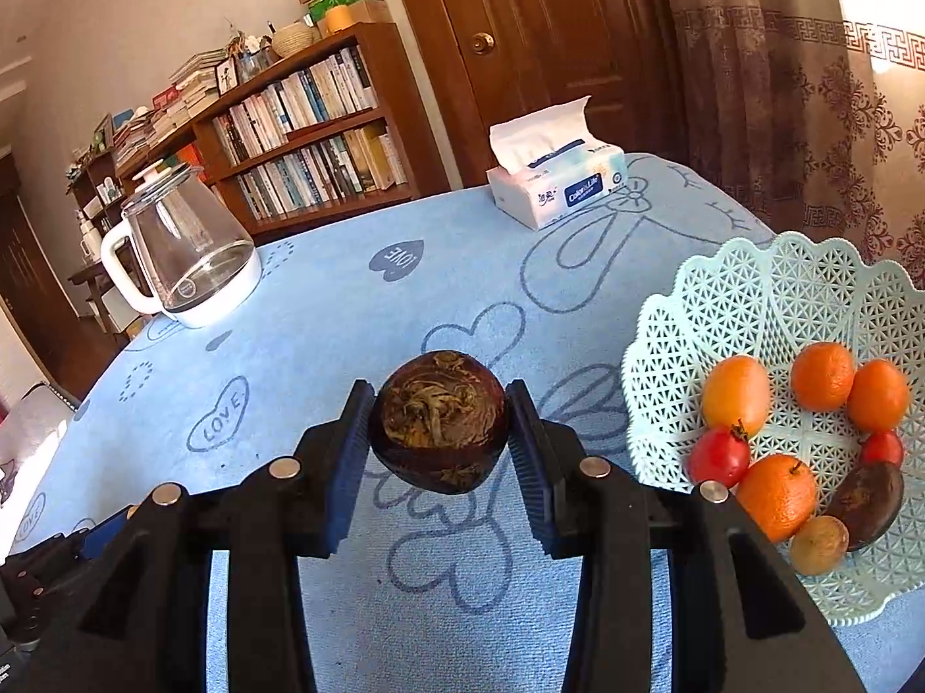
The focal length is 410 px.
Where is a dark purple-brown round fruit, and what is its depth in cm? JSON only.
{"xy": [438, 416], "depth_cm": 10.3}
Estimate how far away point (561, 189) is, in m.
0.370
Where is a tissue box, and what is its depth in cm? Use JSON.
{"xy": [570, 178], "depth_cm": 36.9}
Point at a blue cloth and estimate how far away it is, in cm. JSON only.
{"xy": [438, 609], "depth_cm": 14.1}
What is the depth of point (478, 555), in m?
0.159
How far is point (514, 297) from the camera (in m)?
0.307
